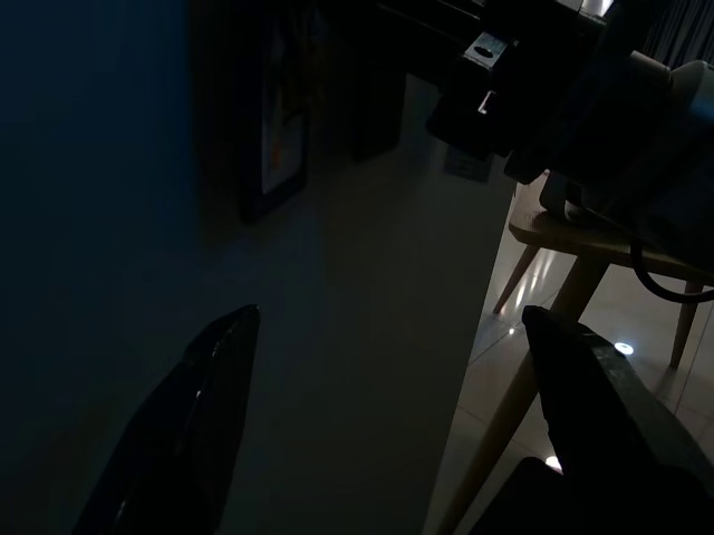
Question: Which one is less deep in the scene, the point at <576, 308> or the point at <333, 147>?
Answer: The point at <333, 147>, it seems.

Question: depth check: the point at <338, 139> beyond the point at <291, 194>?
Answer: Yes

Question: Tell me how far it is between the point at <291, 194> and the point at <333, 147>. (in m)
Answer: Best guess: 0.048 m.

